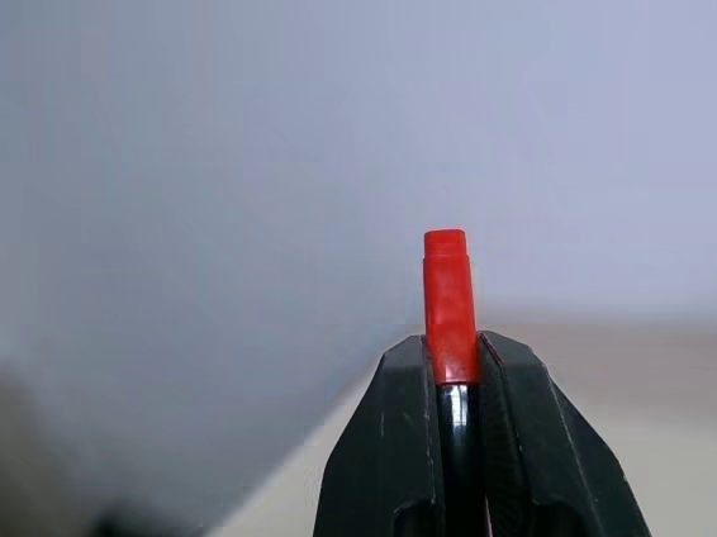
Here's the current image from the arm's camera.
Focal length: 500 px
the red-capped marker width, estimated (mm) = 10
